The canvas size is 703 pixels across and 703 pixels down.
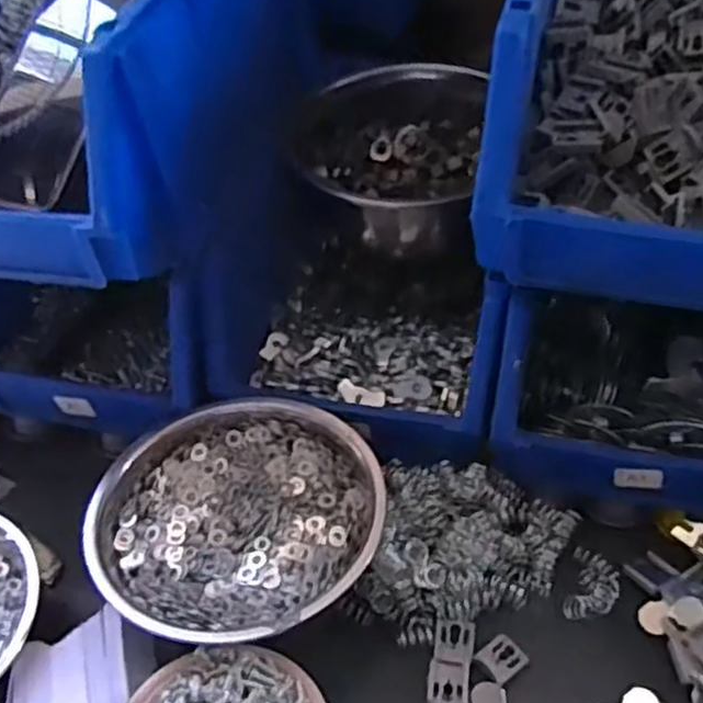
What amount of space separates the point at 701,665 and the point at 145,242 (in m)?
0.417

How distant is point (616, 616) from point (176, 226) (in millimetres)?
376

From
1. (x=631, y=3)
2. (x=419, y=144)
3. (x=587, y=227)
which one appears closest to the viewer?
(x=587, y=227)

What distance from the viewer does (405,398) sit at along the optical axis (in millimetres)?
561

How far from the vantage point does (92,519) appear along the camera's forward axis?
487 mm

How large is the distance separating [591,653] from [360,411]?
22.6cm

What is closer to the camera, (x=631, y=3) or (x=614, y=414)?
(x=614, y=414)

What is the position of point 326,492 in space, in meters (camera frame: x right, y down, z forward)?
(-0.017, 0.094, 0.501)

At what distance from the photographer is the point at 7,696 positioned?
1.422ft

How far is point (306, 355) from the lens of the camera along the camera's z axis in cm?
59.6

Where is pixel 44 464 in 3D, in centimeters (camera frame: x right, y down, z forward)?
(-24.5, 9.3, 61.8)

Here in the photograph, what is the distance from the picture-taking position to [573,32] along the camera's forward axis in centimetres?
54.3

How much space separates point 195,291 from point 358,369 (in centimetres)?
13.0

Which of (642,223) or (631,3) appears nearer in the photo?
(642,223)

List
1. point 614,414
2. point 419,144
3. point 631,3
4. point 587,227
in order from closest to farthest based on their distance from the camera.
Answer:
point 587,227, point 614,414, point 631,3, point 419,144

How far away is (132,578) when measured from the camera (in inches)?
18.48

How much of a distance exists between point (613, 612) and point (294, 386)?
0.275 m

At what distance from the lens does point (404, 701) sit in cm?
45.5

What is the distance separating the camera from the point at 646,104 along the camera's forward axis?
19.00 inches

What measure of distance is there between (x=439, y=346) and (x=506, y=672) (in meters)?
0.257

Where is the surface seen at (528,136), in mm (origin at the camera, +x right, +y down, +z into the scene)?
(110, -129, 503)

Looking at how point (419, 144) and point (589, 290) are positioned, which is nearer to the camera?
point (589, 290)

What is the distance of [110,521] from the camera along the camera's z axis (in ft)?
1.633
